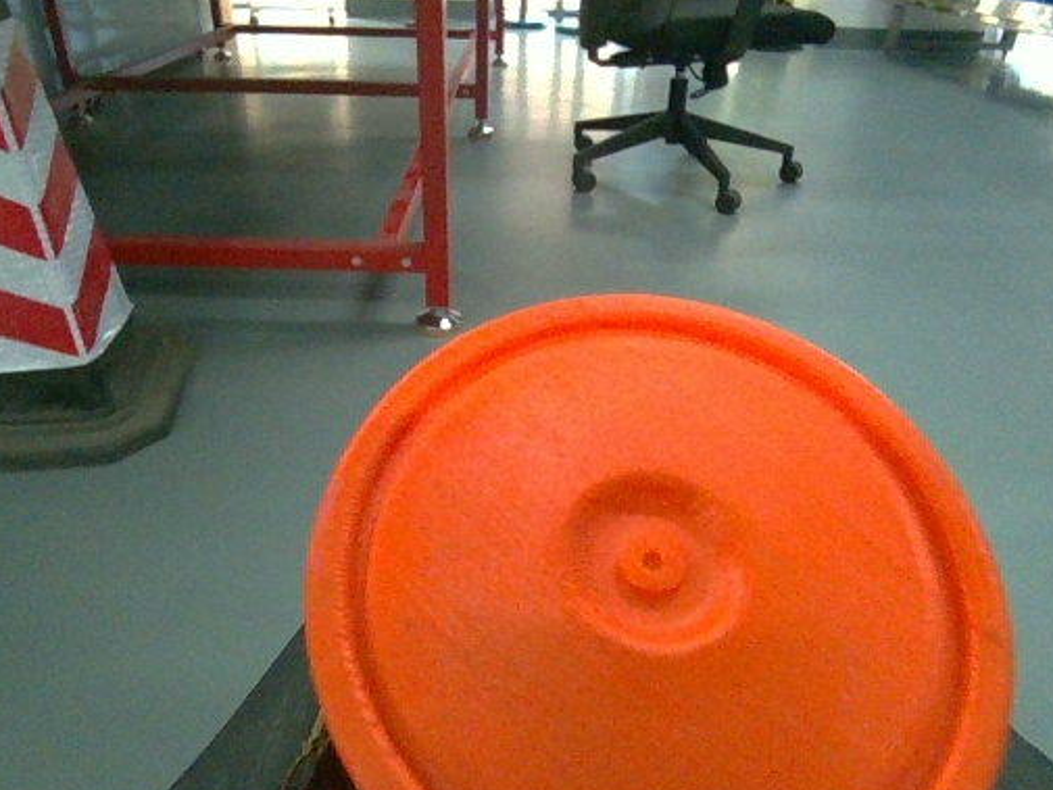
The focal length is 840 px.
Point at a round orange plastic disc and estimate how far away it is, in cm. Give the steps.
Location: (655, 605)
Edges: (309, 588), (999, 588)
Size in pixels = 999 − 309 = 690 px
Real size ≈ 5.3 cm
Distance from the camera = focal length × real size ÷ size in pixels = 840 × 5.3 ÷ 690 = 6.5 cm
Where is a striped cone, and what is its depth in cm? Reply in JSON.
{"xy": [26, 307], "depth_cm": 107.1}
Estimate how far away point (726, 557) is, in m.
0.063
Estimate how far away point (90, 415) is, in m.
1.135
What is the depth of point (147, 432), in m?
1.130
